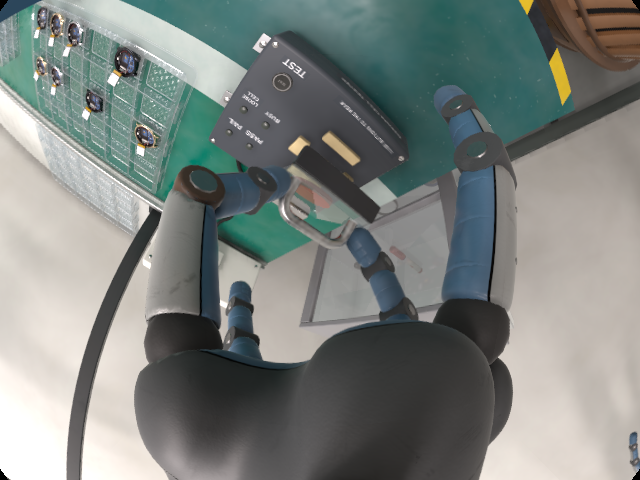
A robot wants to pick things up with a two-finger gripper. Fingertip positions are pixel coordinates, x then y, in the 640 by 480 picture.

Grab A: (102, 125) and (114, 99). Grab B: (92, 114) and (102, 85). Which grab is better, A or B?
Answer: B

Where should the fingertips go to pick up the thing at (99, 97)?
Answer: [[90, 83], [97, 116]]

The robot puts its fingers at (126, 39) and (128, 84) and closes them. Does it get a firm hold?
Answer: Yes

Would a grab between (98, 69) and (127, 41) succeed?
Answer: No

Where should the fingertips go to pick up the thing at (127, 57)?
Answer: [[121, 37], [138, 83]]

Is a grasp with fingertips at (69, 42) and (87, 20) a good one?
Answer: Yes

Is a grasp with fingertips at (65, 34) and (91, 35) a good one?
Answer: No

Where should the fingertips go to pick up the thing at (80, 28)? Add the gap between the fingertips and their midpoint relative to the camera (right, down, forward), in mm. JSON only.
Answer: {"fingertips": [[75, 13], [82, 54]], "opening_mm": 71, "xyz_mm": [-333, -283, 104]}

